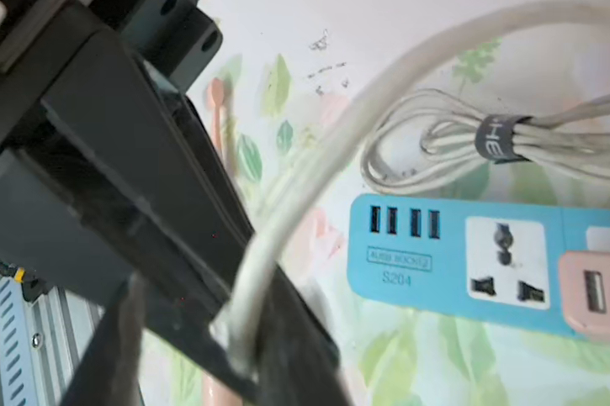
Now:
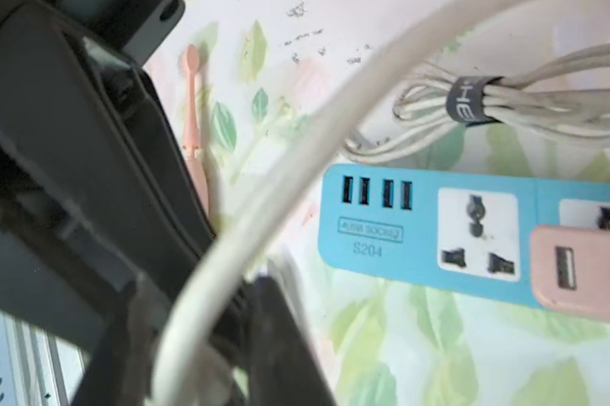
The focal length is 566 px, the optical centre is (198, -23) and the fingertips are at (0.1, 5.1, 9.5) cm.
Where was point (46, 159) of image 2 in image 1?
[119, 163]
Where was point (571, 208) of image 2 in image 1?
[598, 234]
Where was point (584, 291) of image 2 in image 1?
out of view
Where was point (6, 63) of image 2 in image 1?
[85, 81]
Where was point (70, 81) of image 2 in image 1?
[140, 96]
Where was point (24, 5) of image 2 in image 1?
[98, 32]
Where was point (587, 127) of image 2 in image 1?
out of view
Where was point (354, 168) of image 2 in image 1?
[381, 198]
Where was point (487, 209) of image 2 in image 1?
[515, 237]
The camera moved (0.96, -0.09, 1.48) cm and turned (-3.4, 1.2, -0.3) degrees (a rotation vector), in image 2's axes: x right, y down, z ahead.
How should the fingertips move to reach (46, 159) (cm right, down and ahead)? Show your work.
In image 1: (119, 163)
Lens distortion: small
With the camera's turn undone = (119, 163) rotated by (3.4, -1.2, 0.3) degrees = (107, 127)
Shift in x = 107 - 46 = 61 px
Pixels from centre = 107 - 198 = -91 px
Depth = (focal length · move right - pixels from centre · move ahead) / shift = (566 · 0.96 - (-91) · 1.48) / 61 = (543.36 - (-134.68)) / 61 = 678.04 / 61 = 11.1 cm
Right of the camera ≈ -3.0 cm
Down from the camera ≈ 3.3 cm
From the fingertips = (right, down, depth) - fingertips = (-3.0, 3.3, 11.1) - (0.1, 5.1, 9.5) = (-3.1, -1.8, 1.6) cm
Would closing now pinch that exact spot? no
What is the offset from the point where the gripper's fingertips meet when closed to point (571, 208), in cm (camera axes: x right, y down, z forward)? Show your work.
In image 1: (598, 234)
Lens distortion: small, but non-square pixels can throw off triangulation
Depth by eye ≈ 24.2 cm
Right of the camera ≈ 16.0 cm
Down from the camera ≈ 9.2 cm
From the fingertips = (right, down, depth) - fingertips = (16.0, 9.2, 24.2) - (0.1, 5.1, 9.5) = (15.9, 4.1, 14.7) cm
Would closing now pinch that exact spot? no
